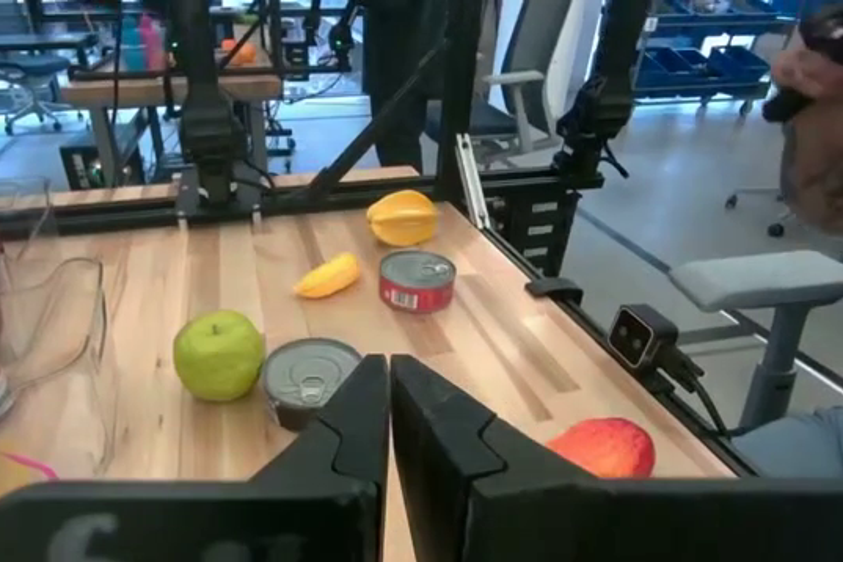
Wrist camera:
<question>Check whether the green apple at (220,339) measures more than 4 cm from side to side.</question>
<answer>Yes.</answer>
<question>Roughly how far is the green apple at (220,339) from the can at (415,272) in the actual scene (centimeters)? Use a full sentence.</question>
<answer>The direct distance between the green apple at (220,339) and the can at (415,272) works out to 23.7 cm.</answer>
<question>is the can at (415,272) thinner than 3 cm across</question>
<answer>No.</answer>
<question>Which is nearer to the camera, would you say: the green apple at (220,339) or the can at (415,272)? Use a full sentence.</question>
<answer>Looking at the green apple at (220,339) and the can at (415,272), what sits nearer the lens is the green apple.</answer>
